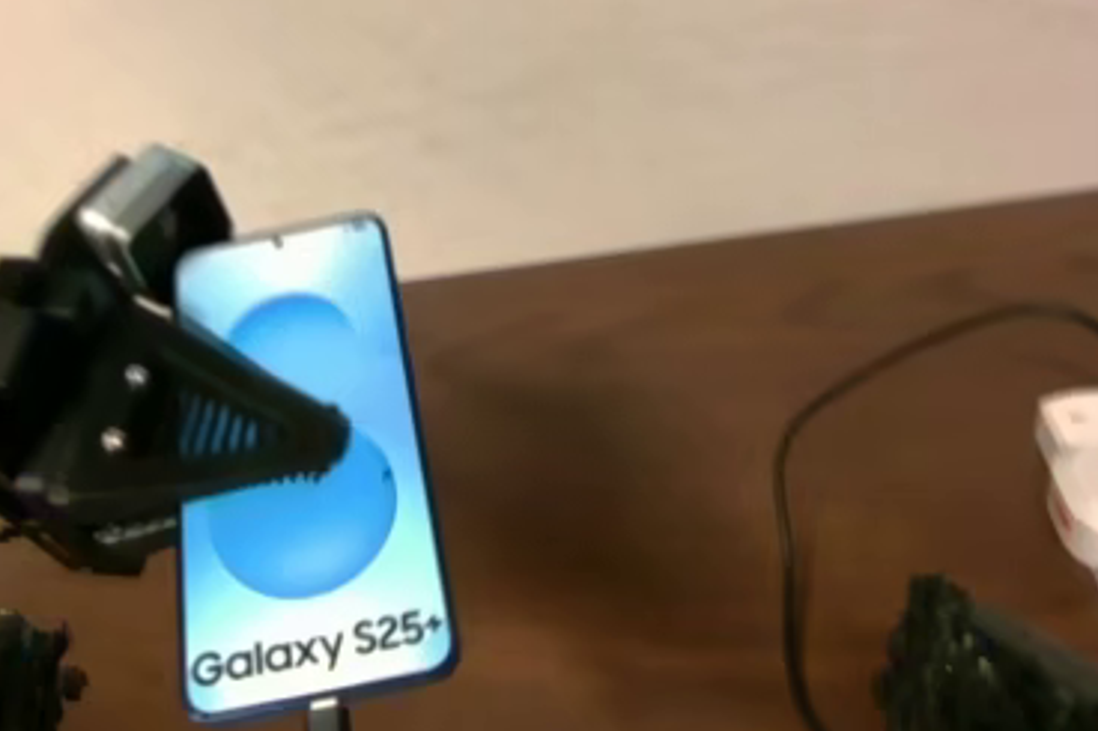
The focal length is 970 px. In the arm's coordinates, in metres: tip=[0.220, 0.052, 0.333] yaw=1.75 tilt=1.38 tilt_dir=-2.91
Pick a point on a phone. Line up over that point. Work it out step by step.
Phone: at (314, 592)
Spot straight below the gripper: below the image
Gap right in the image ≈ -0.068 m
Gap up in the image ≈ 0.112 m
Image right, in the arm's axes = (cos(yaw), sin(yaw)) = (cos(1.75), sin(1.75)) = (-0.178, 0.984)
Image up, in the arm's axes = (-sin(yaw), cos(yaw)) = (-0.984, -0.178)
Move = gap right * image right + gap up * image up = -0.068 * (-0.178, 0.984) + 0.112 * (-0.984, -0.178) = (-0.098, -0.087) m
Goal = tip + move = (0.220, 0.052) + (-0.098, -0.087) = (0.122, -0.035) m
Distance to move = sqrt((-0.098)^2 + (-0.087)^2) = 0.131 m
Lined up to begin with (within 0.02 m)? 0.131 >= 0.02, so no
